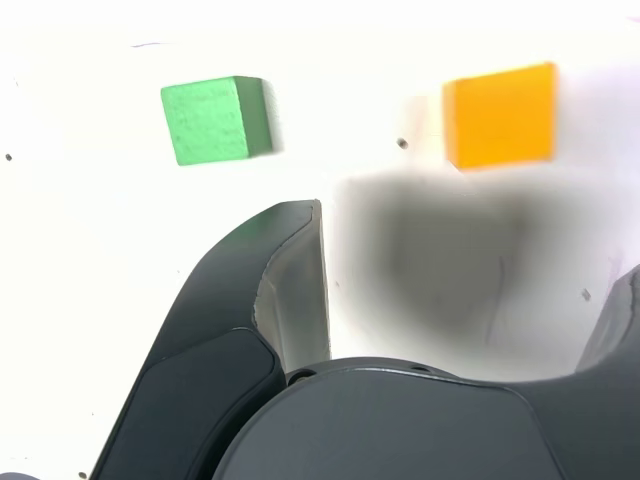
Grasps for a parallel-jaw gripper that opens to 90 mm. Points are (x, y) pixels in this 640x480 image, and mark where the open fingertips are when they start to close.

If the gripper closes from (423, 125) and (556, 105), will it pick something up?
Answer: Yes

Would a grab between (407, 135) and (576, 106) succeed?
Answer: Yes

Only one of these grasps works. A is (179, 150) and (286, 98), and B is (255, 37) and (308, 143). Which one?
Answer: A

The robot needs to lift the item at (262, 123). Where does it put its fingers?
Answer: [[174, 60], [284, 175]]

